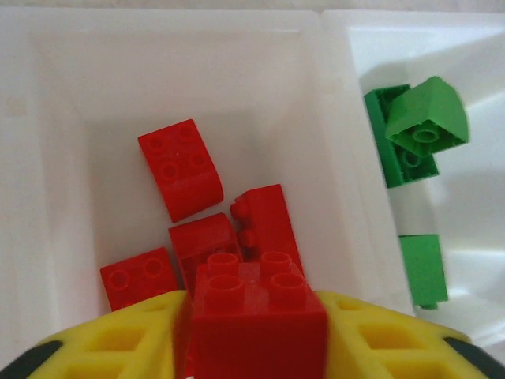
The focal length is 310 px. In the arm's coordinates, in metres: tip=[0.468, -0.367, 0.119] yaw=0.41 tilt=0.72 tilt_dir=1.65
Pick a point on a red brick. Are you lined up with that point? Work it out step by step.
Red brick: pixel (260, 305)
Spot straight below the gripper: (250, 307)
Error right in the picture: about -0.004 m
Error up in the picture: about 0.004 m
Picture right, in the arm's axes = (cos(yaw), sin(yaw)) = (cos(0.41), sin(0.41)) = (0.917, 0.399)
Picture up, in the arm's axes = (-sin(yaw), cos(yaw)) = (-0.399, 0.917)
Move = error right * picture right + error up * picture up = -0.004 * (0.917, 0.399) + 0.004 * (-0.399, 0.917) = (-0.005, 0.002) m
New position = tip + move = (0.468, -0.367) + (-0.005, 0.002) = (0.463, -0.365) m
Distance to move = sqrt((-0.005)^2 + 0.002^2) = 0.005 m
Lined up (within 0.02 m)? 0.005 < 0.02, so yes
